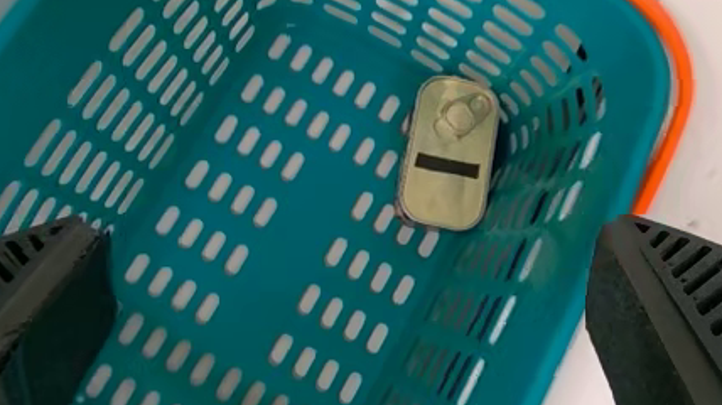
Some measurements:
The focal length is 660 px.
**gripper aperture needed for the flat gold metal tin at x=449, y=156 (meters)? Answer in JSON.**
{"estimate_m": 0.058}

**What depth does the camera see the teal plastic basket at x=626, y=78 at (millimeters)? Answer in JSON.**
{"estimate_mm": 323}

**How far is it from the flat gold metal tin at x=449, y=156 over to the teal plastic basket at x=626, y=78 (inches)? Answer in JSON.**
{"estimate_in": 5.5}

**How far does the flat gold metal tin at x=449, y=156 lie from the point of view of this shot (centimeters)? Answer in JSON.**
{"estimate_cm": 43.3}

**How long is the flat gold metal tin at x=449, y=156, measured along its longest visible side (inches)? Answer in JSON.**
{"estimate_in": 4.0}

